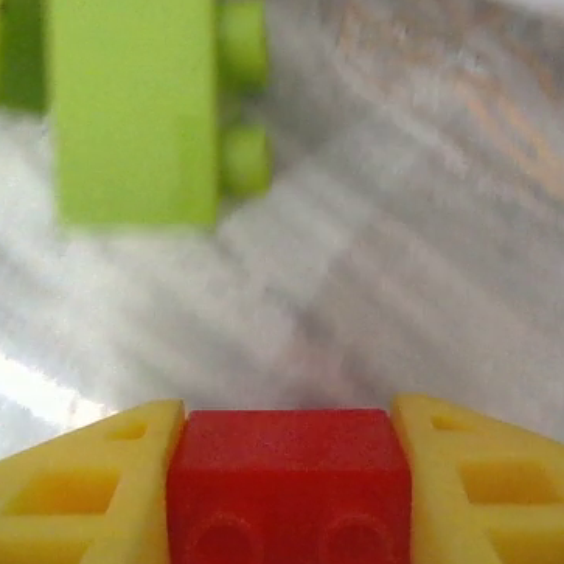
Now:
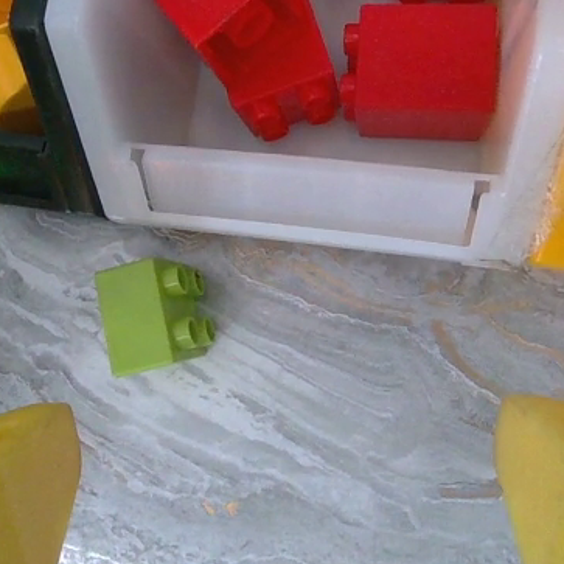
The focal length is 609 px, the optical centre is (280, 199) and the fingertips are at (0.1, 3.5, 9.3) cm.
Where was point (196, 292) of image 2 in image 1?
[263, 79]
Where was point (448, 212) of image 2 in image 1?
out of view
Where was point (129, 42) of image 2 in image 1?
out of view
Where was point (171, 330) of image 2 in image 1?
[223, 145]
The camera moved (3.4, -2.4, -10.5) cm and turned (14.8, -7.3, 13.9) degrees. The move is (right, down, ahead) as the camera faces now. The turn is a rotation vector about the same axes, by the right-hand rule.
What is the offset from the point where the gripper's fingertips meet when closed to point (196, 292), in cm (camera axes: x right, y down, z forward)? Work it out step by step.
In image 1: (263, 79)
Lens distortion: small
Without the rotation = (263, 79) rotated by (-14.8, 7.3, -13.9) degrees = (331, 235)
Disparity in x = 331 - 196 = 135 px
Pixels from centre = 331 - 280 = 51 px
Depth = (focal length · move right - pixels from centre · move ahead) / disparity = (609 · 3.4 - 51 · (-10.5)) / 135 = (2070.6 - (-535.5)) / 135 = 2606.1 / 135 = 19.3 cm
Right of the camera = (x - centre x) · depth / focal length = (196 - 280) · 19.3 / 609 = -2.7 cm
Down from the camera = (y - centre y) · depth / focal length = (292 - 199) · 19.3 / 609 = 2.9 cm
From the fingertips = (right, down, depth) - fingertips = (-2.7, 2.9, 19.3) - (0.1, 3.5, 9.3) = (-2.8, -0.6, 10.0) cm
Would the fingertips close on that exact spot? no
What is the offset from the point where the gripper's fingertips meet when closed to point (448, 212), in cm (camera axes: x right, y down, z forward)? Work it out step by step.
In image 1: out of view, so can't triangulate
Depth by eye ≈ 15.3 cm
Right of the camera = (x - centre x) · depth / focal length = (448 - 280) · 15.3 / 609 = 4.2 cm
Down from the camera = (y - centre y) · depth / focal length = (212 - 199) · 15.3 / 609 = 0.3 cm
From the fingertips = (right, down, depth) - fingertips = (4.2, 0.3, 15.3) - (0.1, 3.5, 9.3) = (4.1, -3.2, 6.0) cm
Would the fingertips close on that exact spot? no
